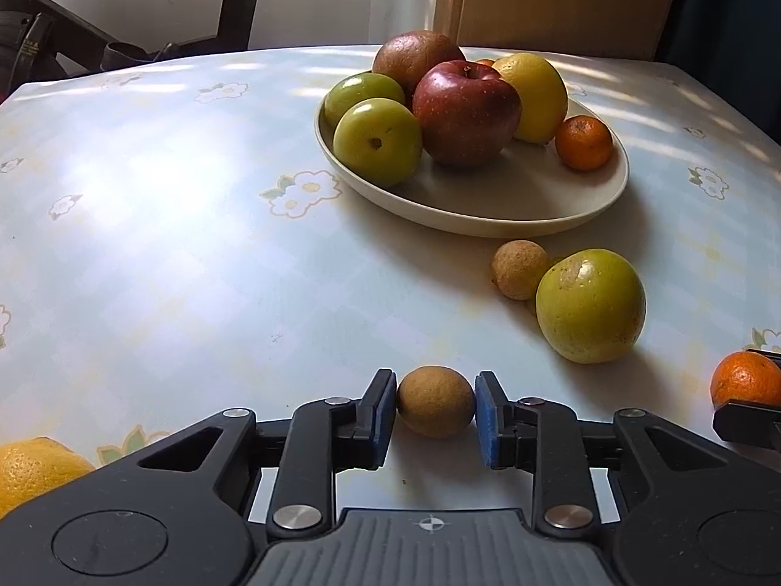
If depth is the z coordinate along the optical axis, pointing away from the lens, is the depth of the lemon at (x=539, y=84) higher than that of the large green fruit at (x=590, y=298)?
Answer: yes
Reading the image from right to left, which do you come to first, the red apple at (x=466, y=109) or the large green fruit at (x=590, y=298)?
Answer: the large green fruit
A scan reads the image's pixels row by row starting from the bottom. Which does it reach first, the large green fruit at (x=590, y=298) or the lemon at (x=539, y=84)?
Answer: the large green fruit
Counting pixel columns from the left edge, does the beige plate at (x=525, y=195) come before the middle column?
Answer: no
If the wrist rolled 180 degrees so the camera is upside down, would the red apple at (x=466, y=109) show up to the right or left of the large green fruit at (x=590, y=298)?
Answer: right
